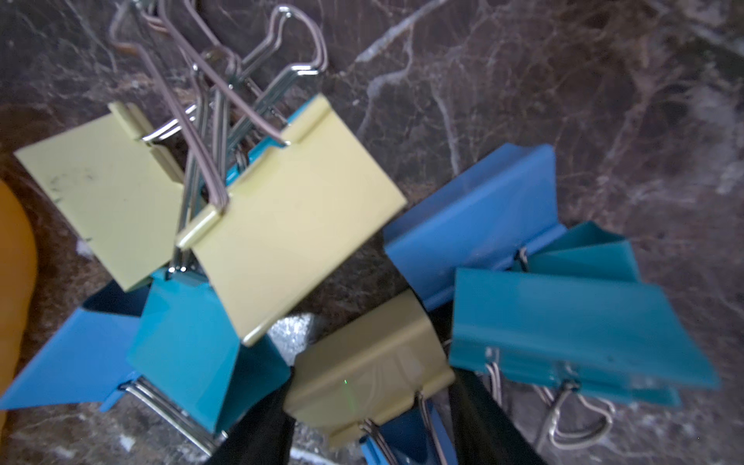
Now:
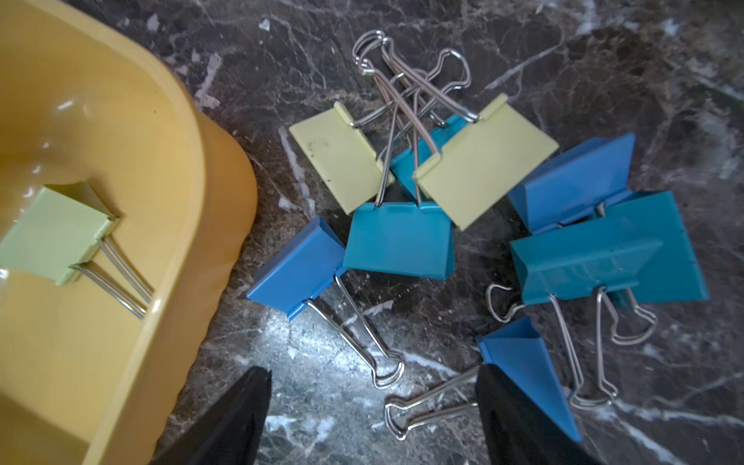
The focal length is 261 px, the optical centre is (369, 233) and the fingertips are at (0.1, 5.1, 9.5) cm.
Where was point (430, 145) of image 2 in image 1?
[208, 189]
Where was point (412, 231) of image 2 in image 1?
[200, 326]
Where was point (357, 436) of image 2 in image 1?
out of view
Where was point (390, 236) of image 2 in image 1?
[175, 324]
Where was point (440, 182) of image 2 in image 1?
[222, 256]
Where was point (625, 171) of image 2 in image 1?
[551, 200]
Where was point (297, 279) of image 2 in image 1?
[77, 372]
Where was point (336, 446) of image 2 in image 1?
out of view
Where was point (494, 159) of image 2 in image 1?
[310, 216]
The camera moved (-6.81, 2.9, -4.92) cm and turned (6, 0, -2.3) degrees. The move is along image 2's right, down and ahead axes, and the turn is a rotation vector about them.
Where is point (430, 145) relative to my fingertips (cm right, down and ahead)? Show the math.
Same point in image 1: (208, 189)
Lens distortion: small
With the camera's turn undone = (208, 189) rotated by (-6, 0, 2.3) degrees = (211, 210)
Disparity in x = 211 - 430 = -219 px
Pixels from centre = 211 - 369 = -158 px
Depth = (focal length * move right - pixels from centre * move ahead) / disparity = (261 * (-6.81) - (-158) * (-4.92)) / (-219) = (-1777.41 - 777.36) / (-219) = -2554.77 / (-219) = 11.7 cm
Right of the camera: about 2.7 cm
Down from the camera: about -3.7 cm
Offset = (right, down, depth) - fingertips = (2.7, -3.7, 11.7) - (0.1, 5.1, 9.5) = (2.6, -8.8, 2.2) cm
If I closed now, would that point be between the fingertips? no
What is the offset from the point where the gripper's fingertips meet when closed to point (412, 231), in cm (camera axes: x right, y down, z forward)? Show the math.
Same point in image 1: (200, 326)
Lens distortion: small
With the camera's turn undone = (200, 326) rotated by (-6, 0, 2.3) degrees = (188, 351)
Disparity in x = 188 - 412 = -224 px
Pixels from centre = 188 - 369 = -181 px
Depth = (focal length * move right - pixels from centre * move ahead) / disparity = (261 * (-6.81) - (-181) * (-4.92)) / (-224) = (-1777.41 - 890.52) / (-224) = -2667.93 / (-224) = 11.9 cm
Right of the camera = (x - centre x) * depth / focal length = (412 - 369) * 11.9 / 261 = 2.0 cm
Down from the camera = (y - centre y) * depth / focal length = (231 - 233) * 11.9 / 261 = -0.1 cm
Offset = (right, down, depth) - fingertips = (2.0, -0.1, 11.9) - (0.1, 5.1, 9.5) = (1.9, -5.2, 2.4) cm
If I closed now, would that point be between the fingertips? no
